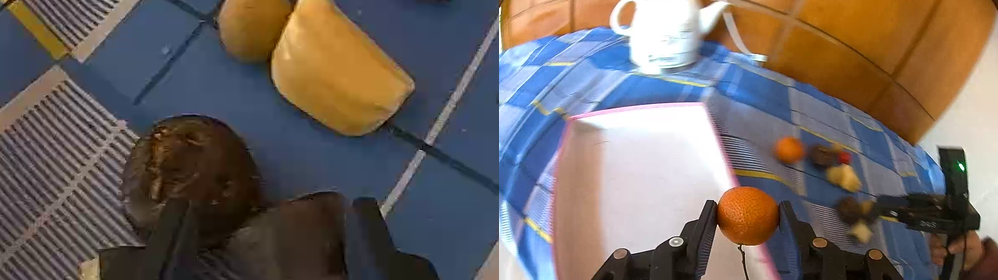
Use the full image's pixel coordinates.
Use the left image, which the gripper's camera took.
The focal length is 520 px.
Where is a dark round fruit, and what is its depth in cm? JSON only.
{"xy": [186, 172], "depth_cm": 15.0}
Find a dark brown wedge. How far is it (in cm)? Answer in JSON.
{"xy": [294, 257], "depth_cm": 12.3}
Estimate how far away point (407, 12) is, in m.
0.187
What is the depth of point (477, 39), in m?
0.176
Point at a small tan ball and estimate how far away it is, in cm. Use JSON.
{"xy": [253, 20], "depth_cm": 17.6}
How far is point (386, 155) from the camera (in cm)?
16.5
